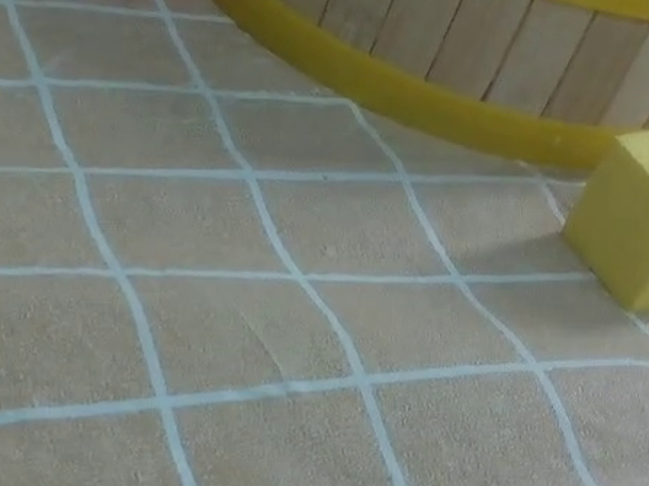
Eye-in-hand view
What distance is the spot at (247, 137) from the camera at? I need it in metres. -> 0.360 m.
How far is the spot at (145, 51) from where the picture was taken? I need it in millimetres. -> 375 mm.
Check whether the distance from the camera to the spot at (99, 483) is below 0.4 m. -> Yes.
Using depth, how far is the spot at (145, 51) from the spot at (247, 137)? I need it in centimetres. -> 4.2 cm.
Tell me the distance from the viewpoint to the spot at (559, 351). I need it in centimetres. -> 33.4 cm.
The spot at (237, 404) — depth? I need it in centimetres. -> 28.4 cm.
